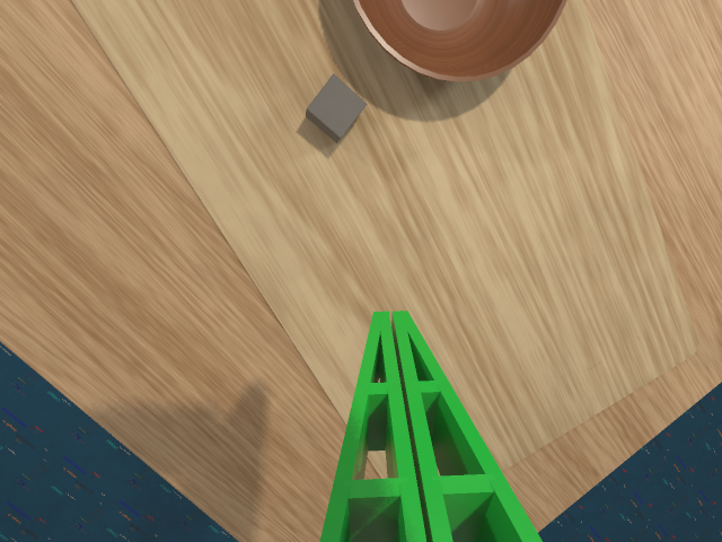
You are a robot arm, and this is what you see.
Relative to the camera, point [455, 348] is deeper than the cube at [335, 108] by 79mm.
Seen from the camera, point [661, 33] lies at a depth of 320mm.
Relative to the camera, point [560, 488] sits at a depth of 393mm.
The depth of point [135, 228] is 289mm.
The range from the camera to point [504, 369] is 354mm.
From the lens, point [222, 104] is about 279mm away.
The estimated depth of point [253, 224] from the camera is 298mm.
